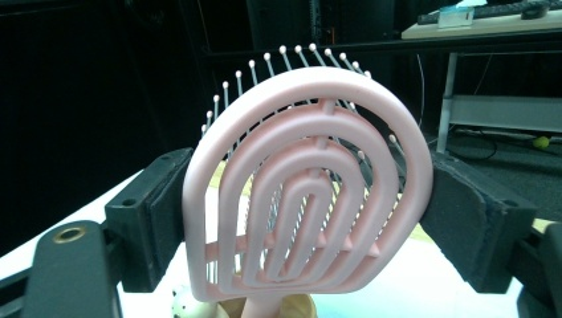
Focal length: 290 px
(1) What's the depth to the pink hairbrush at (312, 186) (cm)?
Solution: 8.9 cm.
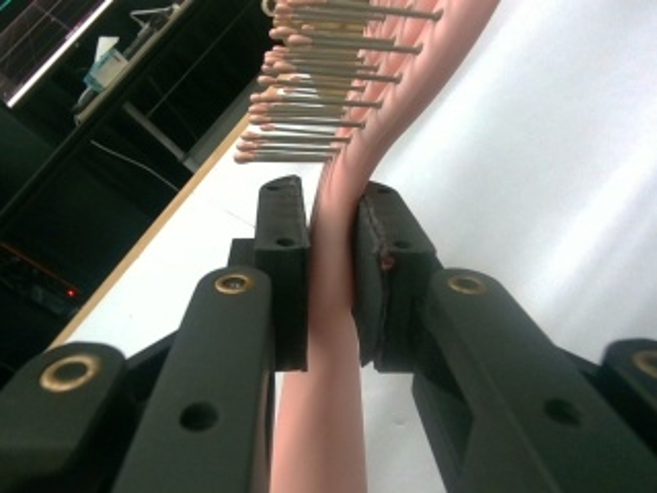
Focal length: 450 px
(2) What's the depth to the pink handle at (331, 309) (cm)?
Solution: 9.9 cm.
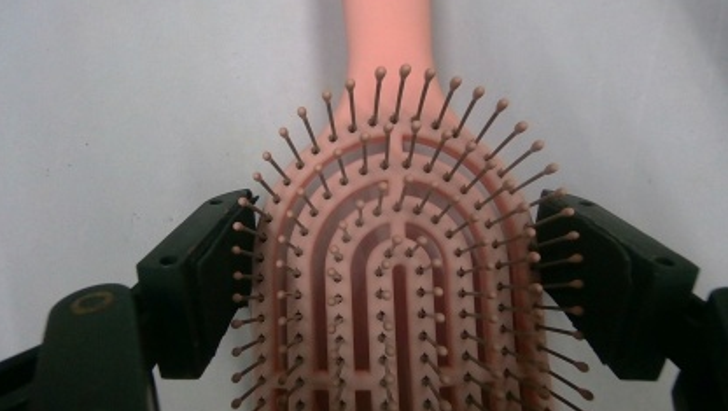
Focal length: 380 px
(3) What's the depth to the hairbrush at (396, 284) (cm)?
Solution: 7.7 cm.
